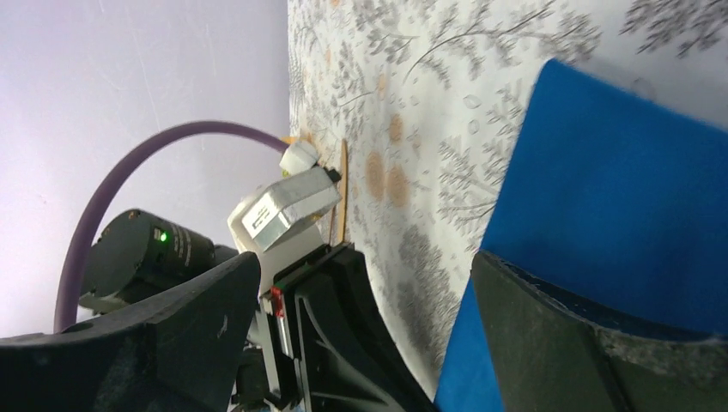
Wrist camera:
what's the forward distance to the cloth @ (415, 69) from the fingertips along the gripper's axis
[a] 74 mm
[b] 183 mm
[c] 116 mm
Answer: [c] 116 mm
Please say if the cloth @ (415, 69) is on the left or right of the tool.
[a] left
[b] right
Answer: [b] right
